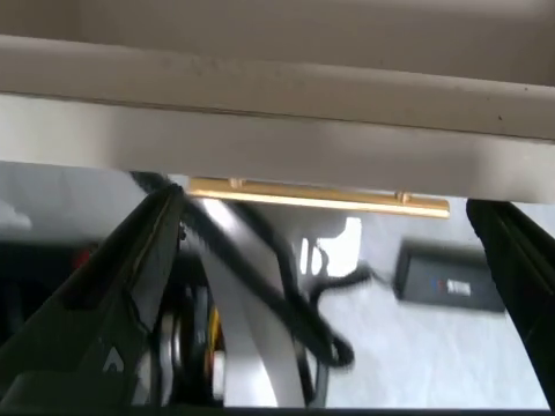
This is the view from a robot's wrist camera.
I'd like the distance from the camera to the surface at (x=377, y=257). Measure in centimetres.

70.1 centimetres.

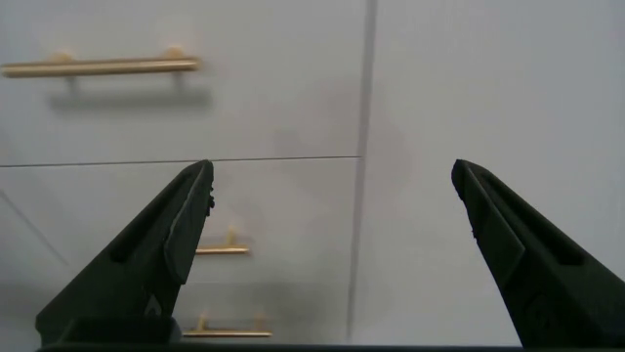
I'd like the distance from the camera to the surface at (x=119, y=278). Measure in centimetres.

6.9 centimetres.

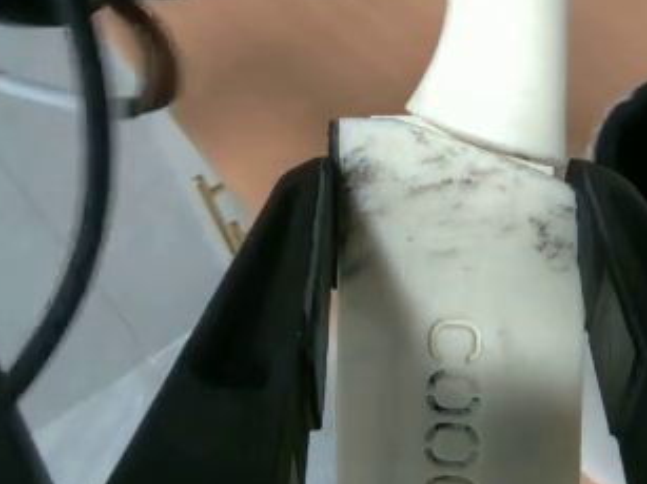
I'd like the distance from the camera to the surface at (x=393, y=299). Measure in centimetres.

12.3 centimetres.

